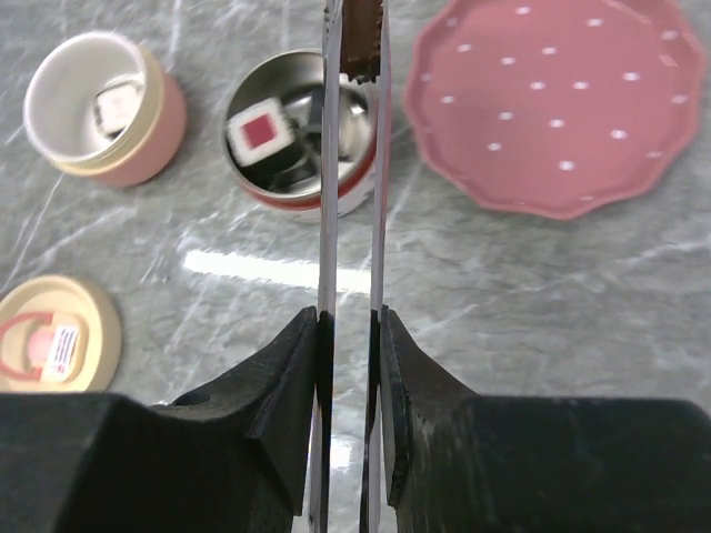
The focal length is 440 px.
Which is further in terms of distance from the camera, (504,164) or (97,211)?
(97,211)

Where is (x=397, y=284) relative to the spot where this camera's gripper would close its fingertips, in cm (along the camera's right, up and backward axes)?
(3.0, 0.3, -17.0)

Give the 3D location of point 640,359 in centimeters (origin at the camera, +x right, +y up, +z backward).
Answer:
(17.9, -6.1, -28.0)

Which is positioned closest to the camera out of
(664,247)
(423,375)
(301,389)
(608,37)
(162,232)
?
(423,375)

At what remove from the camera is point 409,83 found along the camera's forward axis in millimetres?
319

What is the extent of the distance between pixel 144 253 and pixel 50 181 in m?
0.129

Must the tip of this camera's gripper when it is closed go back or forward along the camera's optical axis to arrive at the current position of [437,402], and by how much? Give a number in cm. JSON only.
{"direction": "back", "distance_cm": 7.9}

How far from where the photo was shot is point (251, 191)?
299mm

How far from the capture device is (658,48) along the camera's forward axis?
30.0 centimetres

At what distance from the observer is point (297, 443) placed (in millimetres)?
104

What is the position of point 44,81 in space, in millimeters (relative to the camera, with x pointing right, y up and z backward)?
(-258, 148, -351)

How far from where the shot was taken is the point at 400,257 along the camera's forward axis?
0.322m

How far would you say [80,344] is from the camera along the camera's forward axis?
341 mm

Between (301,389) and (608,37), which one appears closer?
(301,389)

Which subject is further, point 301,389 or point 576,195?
point 576,195

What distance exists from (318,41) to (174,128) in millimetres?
140

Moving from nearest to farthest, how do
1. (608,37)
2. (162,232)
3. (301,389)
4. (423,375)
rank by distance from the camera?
1. (423,375)
2. (301,389)
3. (608,37)
4. (162,232)

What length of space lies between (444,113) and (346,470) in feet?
0.876

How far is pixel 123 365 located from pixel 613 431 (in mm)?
389

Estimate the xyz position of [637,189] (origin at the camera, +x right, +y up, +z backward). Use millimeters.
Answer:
(175, 48, -277)

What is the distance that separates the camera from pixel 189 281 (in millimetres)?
352

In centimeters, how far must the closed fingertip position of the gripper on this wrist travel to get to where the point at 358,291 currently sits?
17.5

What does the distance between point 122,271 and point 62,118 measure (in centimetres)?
14.0

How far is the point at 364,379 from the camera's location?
0.312 m

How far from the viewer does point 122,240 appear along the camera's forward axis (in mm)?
371

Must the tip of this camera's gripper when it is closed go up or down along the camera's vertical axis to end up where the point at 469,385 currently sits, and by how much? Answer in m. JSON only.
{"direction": "down", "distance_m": 0.064}

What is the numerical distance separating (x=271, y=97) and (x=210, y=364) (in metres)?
0.208
